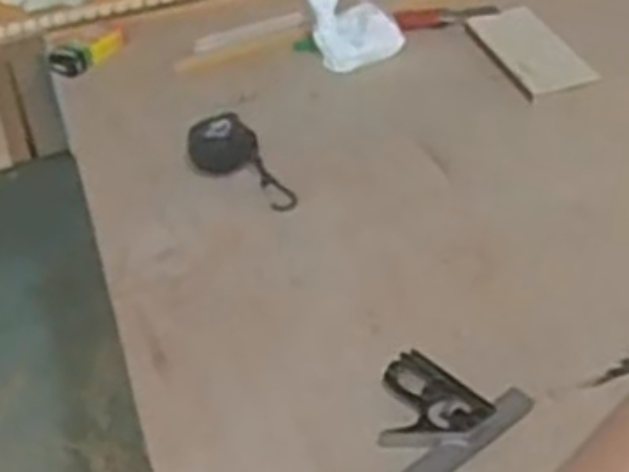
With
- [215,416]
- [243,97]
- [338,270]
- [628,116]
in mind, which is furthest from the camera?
[243,97]

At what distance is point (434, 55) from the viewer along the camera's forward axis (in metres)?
1.366

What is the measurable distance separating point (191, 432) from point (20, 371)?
1.338 meters

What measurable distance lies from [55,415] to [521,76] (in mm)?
1165

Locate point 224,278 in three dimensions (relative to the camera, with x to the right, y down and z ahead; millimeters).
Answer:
(-83, 39, 1090)

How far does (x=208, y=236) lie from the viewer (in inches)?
45.12

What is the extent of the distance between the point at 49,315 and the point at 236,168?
3.734 feet

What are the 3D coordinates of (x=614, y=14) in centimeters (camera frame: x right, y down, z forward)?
(35.5, -26.2, 139.1)

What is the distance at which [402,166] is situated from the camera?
1211mm

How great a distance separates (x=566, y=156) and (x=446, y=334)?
29.3 cm

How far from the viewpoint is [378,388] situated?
0.957 m

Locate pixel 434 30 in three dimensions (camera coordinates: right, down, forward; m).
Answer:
(0.142, -0.244, 1.400)

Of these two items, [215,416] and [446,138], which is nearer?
[215,416]

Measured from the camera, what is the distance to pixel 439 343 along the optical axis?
38.69 inches

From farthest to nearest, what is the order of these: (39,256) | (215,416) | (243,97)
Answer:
(39,256) → (243,97) → (215,416)

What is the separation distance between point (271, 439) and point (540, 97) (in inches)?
21.57

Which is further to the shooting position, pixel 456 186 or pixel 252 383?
pixel 456 186

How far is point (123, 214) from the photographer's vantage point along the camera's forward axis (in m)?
1.184

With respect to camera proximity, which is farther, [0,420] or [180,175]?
[0,420]

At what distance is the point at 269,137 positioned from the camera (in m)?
1.261

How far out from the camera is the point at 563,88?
1.286 meters

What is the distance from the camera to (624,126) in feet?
3.945

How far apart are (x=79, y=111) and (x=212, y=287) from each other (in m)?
0.407
